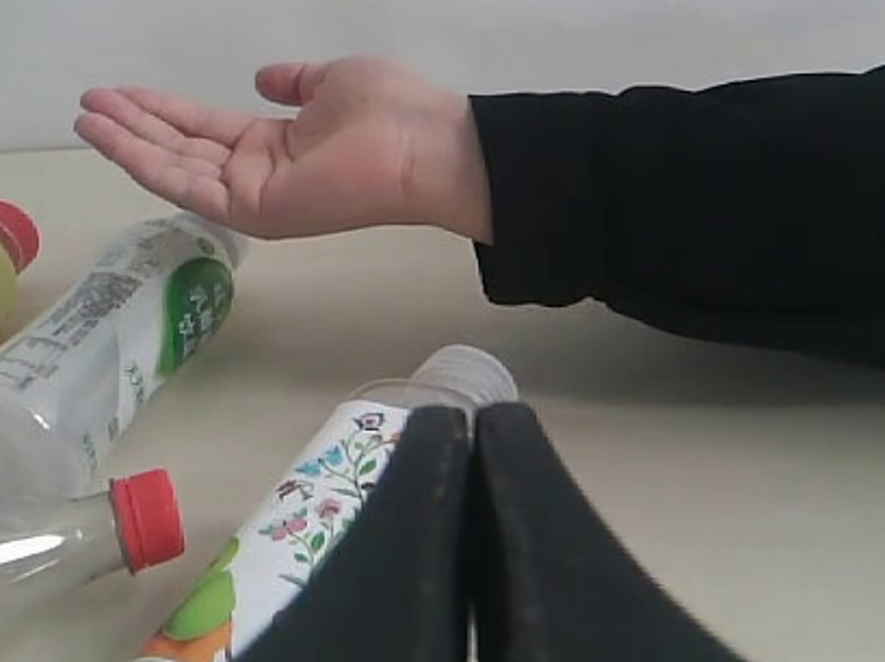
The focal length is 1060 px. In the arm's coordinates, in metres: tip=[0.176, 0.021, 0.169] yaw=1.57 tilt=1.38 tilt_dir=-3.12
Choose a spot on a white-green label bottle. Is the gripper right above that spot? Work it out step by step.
White-green label bottle: at (72, 371)
Going straight down, the gripper lands: below the picture
Offset right in the picture ≈ -0.151 m
Offset up in the picture ≈ 0.213 m
Picture right, in the arm's axes = (cos(yaw), sin(yaw)) = (cos(1.57), sin(1.57)) = (0.001, 1.000)
Picture up, in the arm's axes = (-sin(yaw), cos(yaw)) = (-1.000, 0.001)
Move = offset right × picture right + offset up × picture up = -0.151 × (0.001, 1.000) + 0.213 × (-1.000, 0.001) = (-0.213, -0.151) m
Target = tip + move = (0.176, 0.021) + (-0.213, -0.151) = (-0.037, -0.130) m
Distance to move = √((-0.213)² + (-0.151)²) = 0.261 m
Lined up (within 0.02 m)? 0.261 ≥ 0.02, so no
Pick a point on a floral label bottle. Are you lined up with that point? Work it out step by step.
Floral label bottle: at (288, 515)
Going straight down, the gripper lands: below the picture
Offset right in the picture ≈ -0.062 m
Offset up in the picture ≈ 0.137 m
Picture right, in the arm's axes = (cos(yaw), sin(yaw)) = (cos(1.57), sin(1.57)) = (0.001, 1.000)
Picture up, in the arm's axes = (-sin(yaw), cos(yaw)) = (-1.000, 0.001)
Move = offset right × picture right + offset up × picture up = -0.062 × (0.001, 1.000) + 0.137 × (-1.000, 0.001) = (-0.137, -0.062) m
Target = tip + move = (0.176, 0.021) + (-0.137, -0.062) = (0.039, -0.041) m
Distance to move = √((-0.137)² + (-0.062)²) = 0.150 m
Lined up (within 0.02 m)? 0.150 ≥ 0.02, so no
